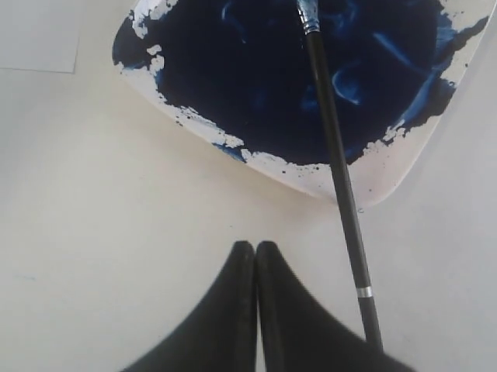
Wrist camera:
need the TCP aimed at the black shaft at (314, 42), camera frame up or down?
up

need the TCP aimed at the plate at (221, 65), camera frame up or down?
up

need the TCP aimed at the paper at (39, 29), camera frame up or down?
up

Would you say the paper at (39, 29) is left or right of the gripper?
left

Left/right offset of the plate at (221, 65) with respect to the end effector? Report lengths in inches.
left by 0.8

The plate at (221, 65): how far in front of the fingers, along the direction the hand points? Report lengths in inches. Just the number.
8.4

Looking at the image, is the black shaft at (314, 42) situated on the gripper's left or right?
right

